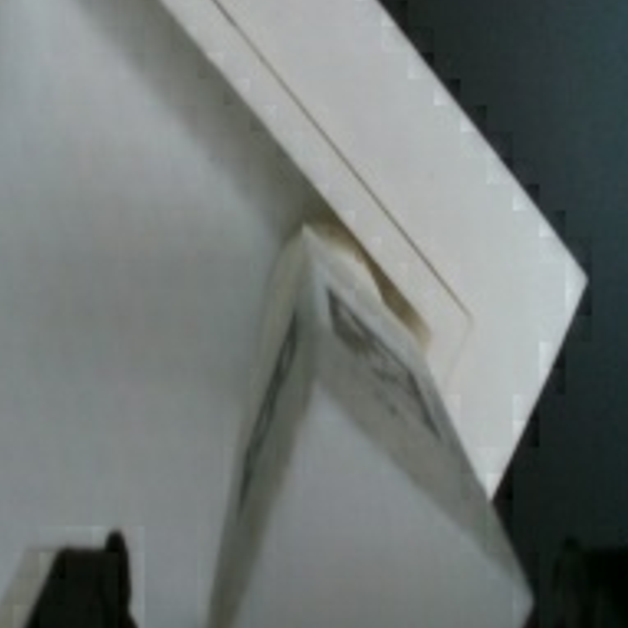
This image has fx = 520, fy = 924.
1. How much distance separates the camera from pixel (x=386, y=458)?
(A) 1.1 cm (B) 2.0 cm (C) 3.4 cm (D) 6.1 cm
(D) 6.1 cm
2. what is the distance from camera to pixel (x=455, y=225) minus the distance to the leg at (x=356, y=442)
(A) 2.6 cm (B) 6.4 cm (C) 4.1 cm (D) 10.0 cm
(B) 6.4 cm
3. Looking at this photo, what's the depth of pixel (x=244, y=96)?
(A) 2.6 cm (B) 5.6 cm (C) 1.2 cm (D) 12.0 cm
(D) 12.0 cm
